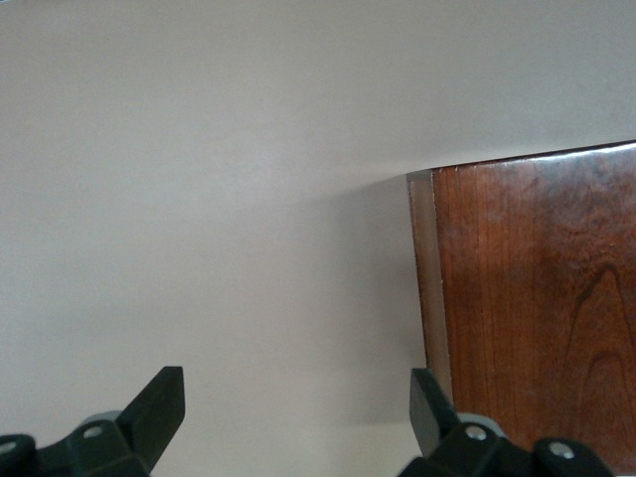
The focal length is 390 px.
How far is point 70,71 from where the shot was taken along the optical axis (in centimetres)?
62.0

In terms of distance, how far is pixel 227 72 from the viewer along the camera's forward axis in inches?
23.33

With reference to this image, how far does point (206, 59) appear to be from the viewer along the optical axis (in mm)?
593

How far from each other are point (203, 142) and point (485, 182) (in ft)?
1.425

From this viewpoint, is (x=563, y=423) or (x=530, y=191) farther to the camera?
(x=563, y=423)

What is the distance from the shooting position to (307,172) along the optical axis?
0.601m

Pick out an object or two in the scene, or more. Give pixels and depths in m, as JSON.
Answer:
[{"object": "mahogany box", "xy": [537, 299], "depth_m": 0.382}]

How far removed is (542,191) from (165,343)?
614 mm

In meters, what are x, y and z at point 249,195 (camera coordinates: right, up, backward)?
(-0.114, 0.076, -0.616)

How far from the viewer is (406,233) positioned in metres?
0.597

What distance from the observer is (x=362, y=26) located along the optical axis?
1.842 feet

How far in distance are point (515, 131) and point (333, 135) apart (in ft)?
0.873

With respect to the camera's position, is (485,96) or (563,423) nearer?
(563,423)

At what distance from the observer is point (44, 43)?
619 millimetres

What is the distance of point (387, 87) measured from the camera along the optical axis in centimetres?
57.0

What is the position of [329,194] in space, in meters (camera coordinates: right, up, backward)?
(0.013, 0.076, -0.602)

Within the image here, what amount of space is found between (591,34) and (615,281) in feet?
1.226

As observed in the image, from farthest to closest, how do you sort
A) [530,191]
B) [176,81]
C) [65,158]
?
[65,158], [176,81], [530,191]
